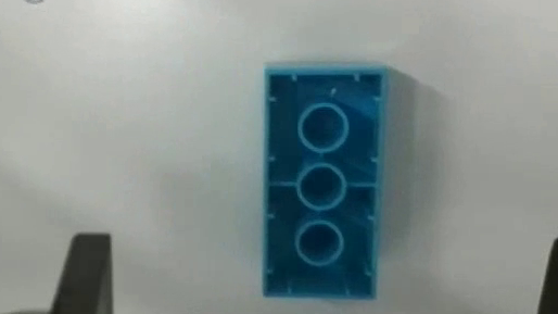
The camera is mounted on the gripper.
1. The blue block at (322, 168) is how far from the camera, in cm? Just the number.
22.0
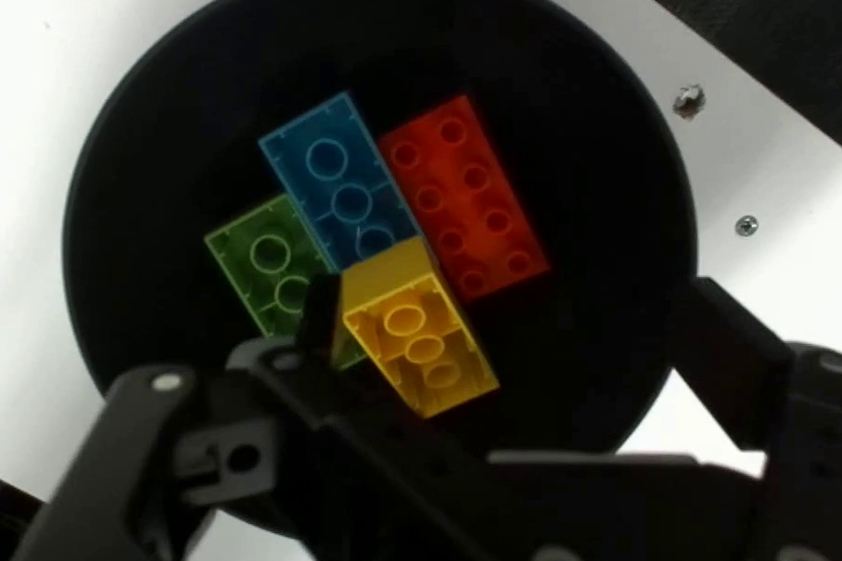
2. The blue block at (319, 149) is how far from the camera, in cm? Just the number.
20.1
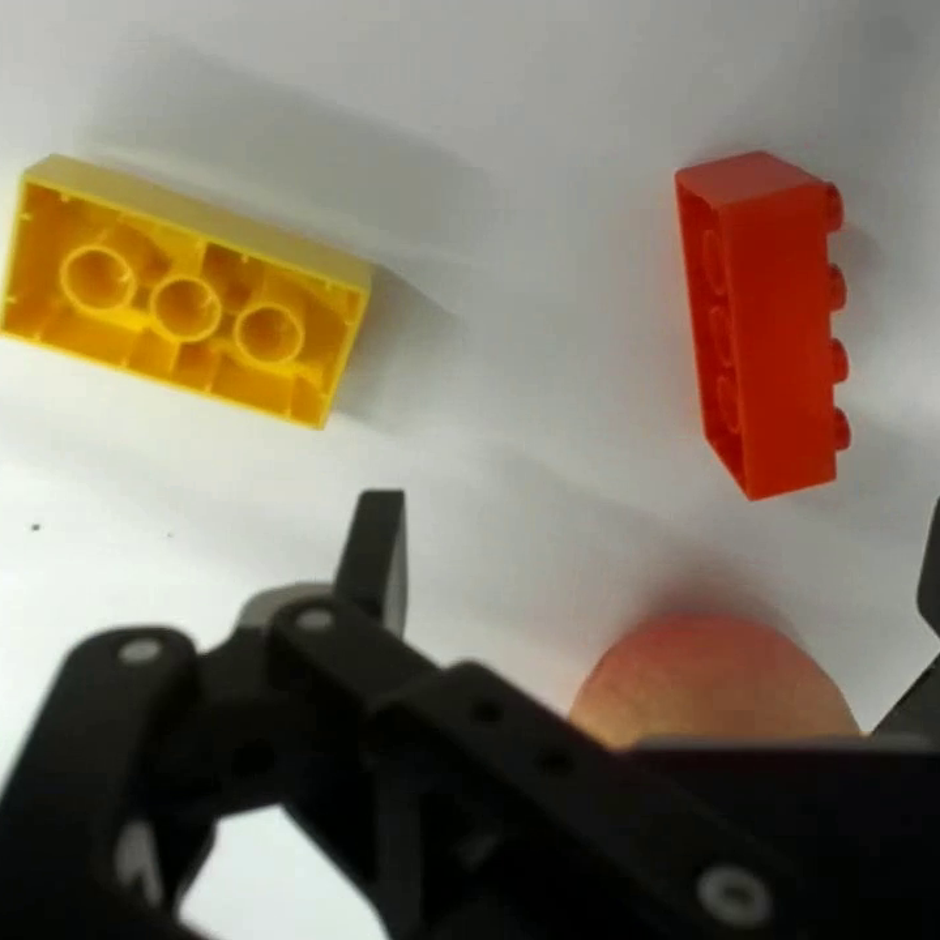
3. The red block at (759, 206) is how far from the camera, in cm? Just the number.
17.0
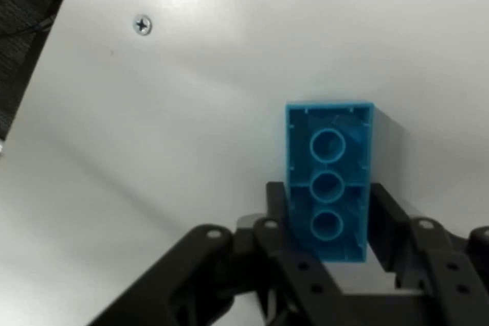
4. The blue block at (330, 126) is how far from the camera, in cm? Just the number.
14.4
